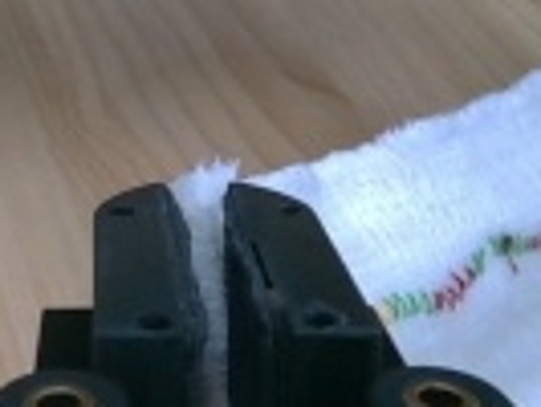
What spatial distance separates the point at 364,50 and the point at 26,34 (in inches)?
3.85

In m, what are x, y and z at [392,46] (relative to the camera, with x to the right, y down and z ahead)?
(0.034, -0.046, 0.269)

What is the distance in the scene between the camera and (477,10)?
0.957ft

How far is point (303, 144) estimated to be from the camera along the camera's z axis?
235mm

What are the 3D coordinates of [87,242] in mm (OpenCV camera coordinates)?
(-42, 9, 196)

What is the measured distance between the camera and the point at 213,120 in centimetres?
23.0

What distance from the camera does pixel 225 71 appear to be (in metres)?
0.242

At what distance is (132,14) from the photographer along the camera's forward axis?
245 millimetres

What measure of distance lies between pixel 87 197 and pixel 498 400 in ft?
0.471

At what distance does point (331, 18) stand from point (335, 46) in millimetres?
12

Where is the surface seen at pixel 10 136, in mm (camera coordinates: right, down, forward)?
(-63, -16, 207)

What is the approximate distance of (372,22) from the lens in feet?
0.896

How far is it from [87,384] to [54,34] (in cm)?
17.6

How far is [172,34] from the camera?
0.803ft

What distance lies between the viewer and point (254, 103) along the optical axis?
0.238 m

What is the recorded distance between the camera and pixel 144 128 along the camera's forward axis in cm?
22.1
